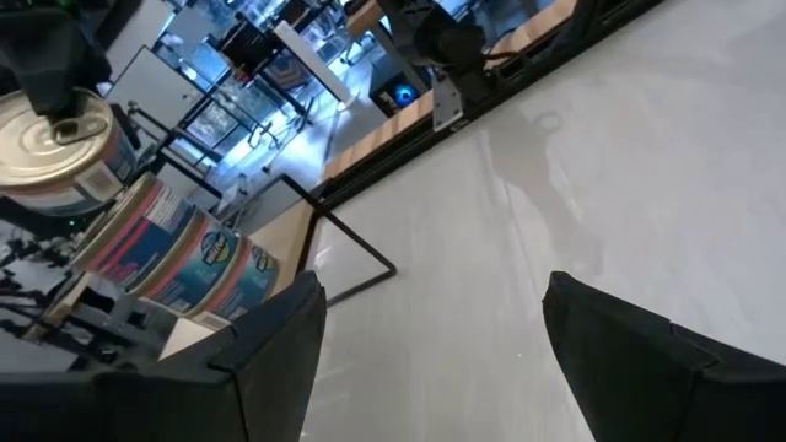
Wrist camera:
The depth of the blue-and-red labelled tin at pixel (189, 271) is 29.5 cm.
The lid at pixel (39, 160) appears at a camera distance of 25.6 cm.
The side offset from the fingertips to the blue-and-red labelled tin at pixel (189, 271) works out to 16.5 cm left.
Aligning the claw with the lid at pixel (39, 160) in the tool frame takes 24.3 cm left and 0.8 cm up.
